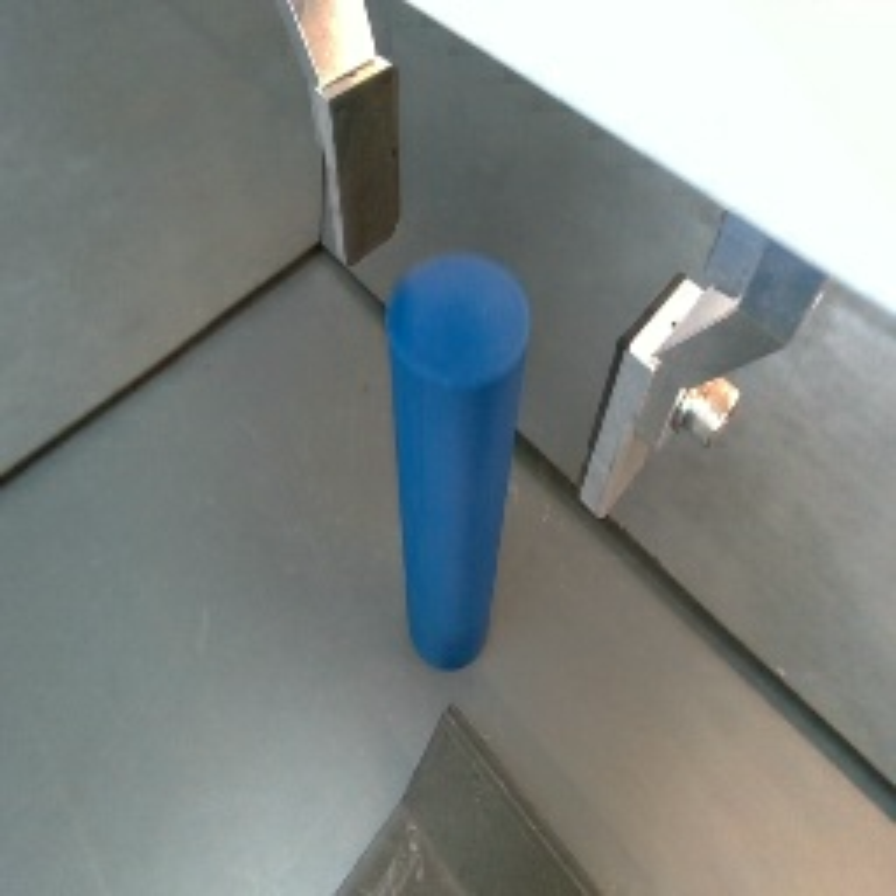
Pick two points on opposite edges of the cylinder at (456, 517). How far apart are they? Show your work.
Physical size ≈ 14.9 cm
Opposite edges: (456, 257), (456, 666)
Size in pixels = 666 - 257 = 409 px
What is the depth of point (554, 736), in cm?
24.8
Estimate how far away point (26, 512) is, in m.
0.300
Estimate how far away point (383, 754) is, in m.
0.244
